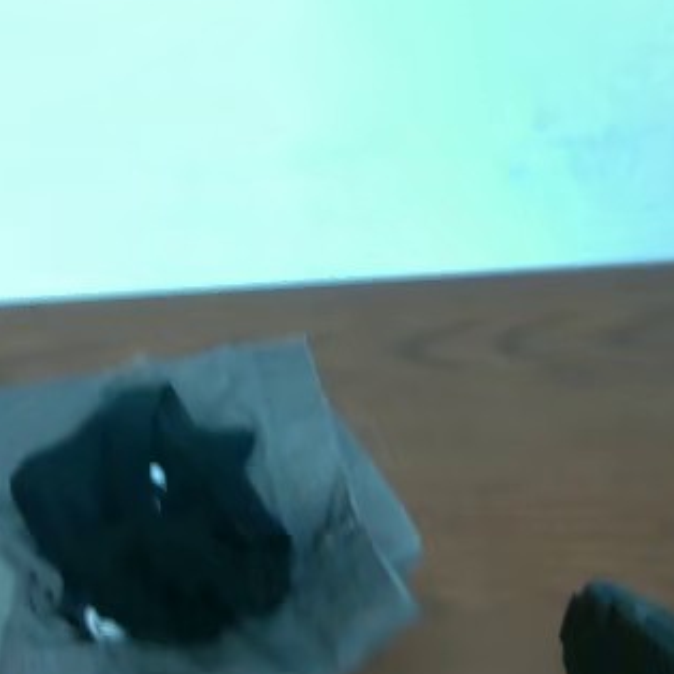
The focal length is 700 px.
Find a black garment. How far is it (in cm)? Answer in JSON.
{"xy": [165, 550], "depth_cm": 40.0}
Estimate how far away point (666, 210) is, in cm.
66.5
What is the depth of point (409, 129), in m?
0.591
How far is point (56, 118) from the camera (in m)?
0.568
